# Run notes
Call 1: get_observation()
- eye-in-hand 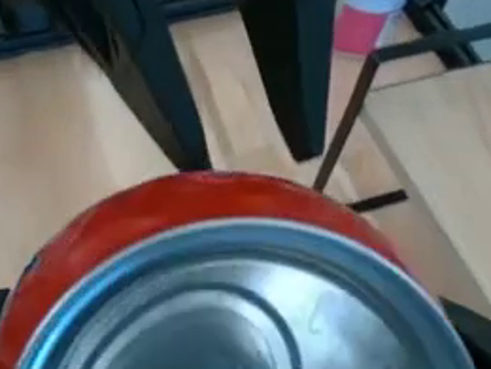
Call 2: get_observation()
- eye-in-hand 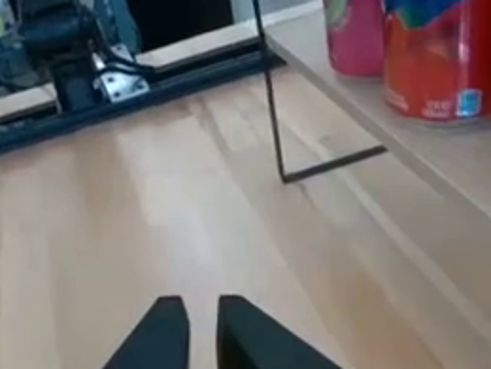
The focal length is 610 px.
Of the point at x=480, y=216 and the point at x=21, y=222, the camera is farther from the point at x=21, y=222.
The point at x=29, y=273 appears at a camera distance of 52.3cm.
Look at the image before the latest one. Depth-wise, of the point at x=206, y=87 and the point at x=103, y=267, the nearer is the point at x=103, y=267.
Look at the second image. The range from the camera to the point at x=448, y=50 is 31.0cm.
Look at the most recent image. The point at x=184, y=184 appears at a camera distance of 60.8cm.
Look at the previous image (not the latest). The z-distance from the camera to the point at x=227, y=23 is 65.5cm.
